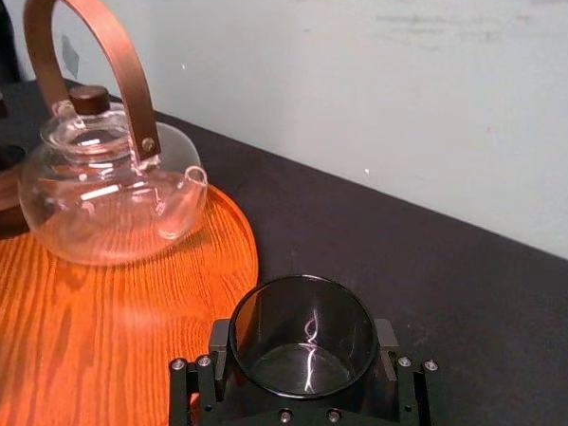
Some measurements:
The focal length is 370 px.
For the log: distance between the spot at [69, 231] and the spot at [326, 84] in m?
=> 0.272 meters
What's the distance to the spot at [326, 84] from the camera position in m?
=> 0.385 meters
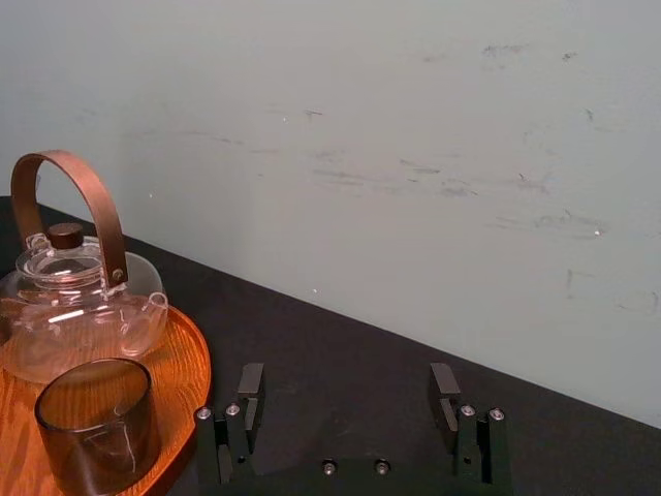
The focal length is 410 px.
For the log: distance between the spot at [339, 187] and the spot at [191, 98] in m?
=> 0.231 meters
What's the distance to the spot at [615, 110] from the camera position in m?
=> 0.300 meters
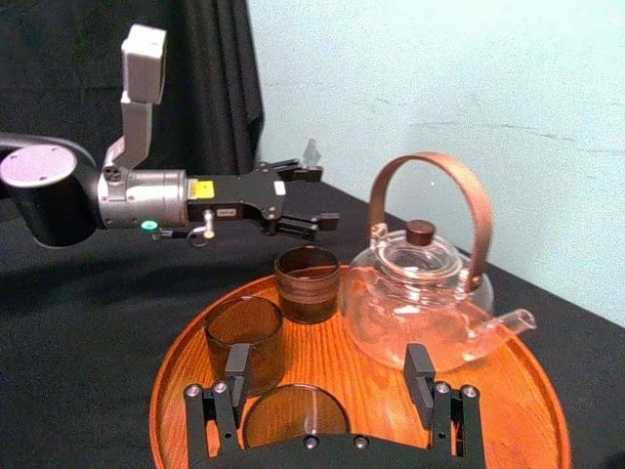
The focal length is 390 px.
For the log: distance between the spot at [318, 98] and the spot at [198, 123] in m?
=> 0.382 meters
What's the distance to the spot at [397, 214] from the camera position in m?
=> 0.680 meters
